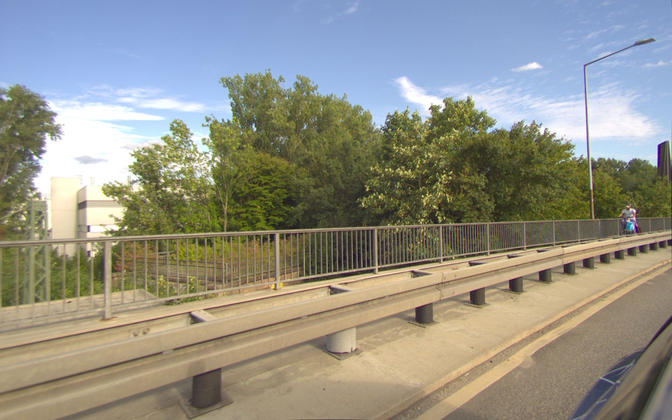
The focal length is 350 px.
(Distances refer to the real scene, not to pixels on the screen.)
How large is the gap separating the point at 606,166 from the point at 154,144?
39.1 m

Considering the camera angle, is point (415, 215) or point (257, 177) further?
point (257, 177)

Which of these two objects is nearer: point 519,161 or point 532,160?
point 532,160

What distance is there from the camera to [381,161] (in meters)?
23.8

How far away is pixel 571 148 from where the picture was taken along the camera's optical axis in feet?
66.5

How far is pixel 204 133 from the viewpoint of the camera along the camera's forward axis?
3373 centimetres

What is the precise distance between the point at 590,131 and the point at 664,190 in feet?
44.8

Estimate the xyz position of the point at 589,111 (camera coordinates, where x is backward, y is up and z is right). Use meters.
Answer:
(-17.07, 4.45, 12.70)

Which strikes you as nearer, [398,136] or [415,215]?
[415,215]

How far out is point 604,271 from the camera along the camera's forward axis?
25.5 ft

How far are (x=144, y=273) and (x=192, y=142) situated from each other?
15784 millimetres

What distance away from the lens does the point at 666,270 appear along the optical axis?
8539 millimetres

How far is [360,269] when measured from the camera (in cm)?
2202

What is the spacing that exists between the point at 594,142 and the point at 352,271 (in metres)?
15.3

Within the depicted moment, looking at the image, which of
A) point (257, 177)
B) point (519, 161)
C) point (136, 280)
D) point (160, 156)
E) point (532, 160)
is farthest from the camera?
point (257, 177)

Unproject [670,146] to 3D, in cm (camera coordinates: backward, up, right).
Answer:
(-5333, 880, 5206)

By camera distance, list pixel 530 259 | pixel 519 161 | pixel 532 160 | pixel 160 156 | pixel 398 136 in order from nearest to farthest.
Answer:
pixel 530 259
pixel 532 160
pixel 519 161
pixel 398 136
pixel 160 156

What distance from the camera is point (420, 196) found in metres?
18.4

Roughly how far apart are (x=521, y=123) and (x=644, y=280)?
664 inches

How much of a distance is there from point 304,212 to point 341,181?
23.5 feet

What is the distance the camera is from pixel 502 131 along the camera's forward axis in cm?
1824

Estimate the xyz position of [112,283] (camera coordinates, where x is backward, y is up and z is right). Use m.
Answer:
(-23.17, -4.96, -14.62)

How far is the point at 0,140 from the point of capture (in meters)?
65.1
